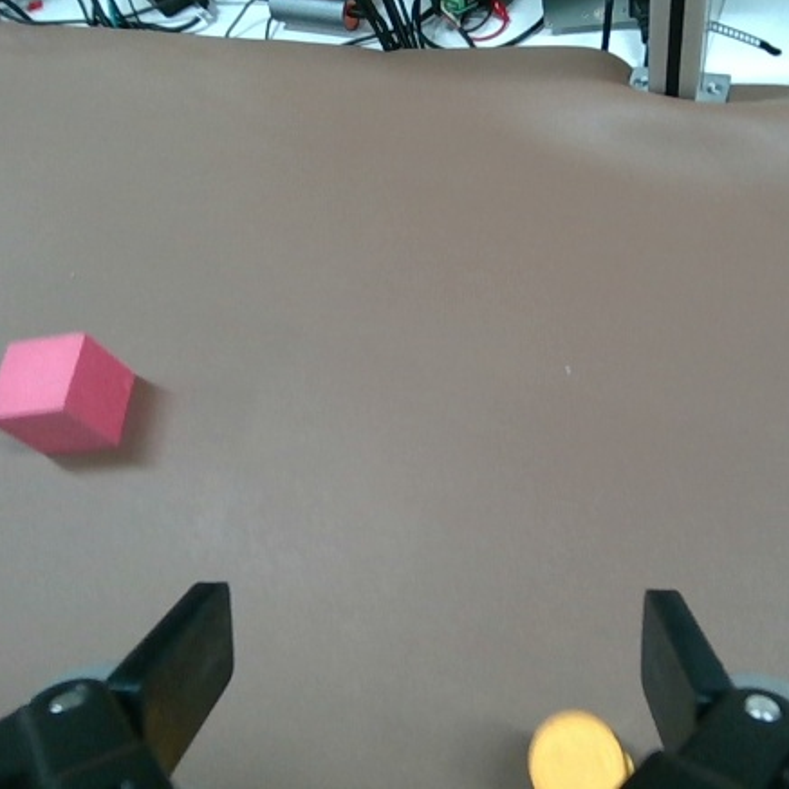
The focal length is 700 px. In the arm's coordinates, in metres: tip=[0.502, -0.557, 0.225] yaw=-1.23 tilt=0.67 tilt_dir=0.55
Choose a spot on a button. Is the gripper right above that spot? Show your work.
Button: at (576, 755)
Going straight down, the gripper lands at: (539, 720)
Gap right in the image ~ 0.021 m
Gap up in the image ~ -0.020 m
Image right, in the arm's axes = (cos(yaw), sin(yaw)) = (cos(-1.23), sin(-1.23)) = (0.334, -0.942)
Image up, in the arm's axes = (-sin(yaw), cos(yaw)) = (0.942, 0.334)
Move = gap right * image right + gap up * image up = 0.021 * (0.334, -0.942) + (-0.020) * (0.942, 0.334) = (-0.012, -0.026) m
Target = tip + move = (0.502, -0.557) + (-0.012, -0.026) = (0.490, -0.583) m
Distance to move = sqrt((-0.012)**2 + (-0.026)**2) = 0.029 m
Lined up (within 0.02 m)? 0.029 >= 0.02, so no
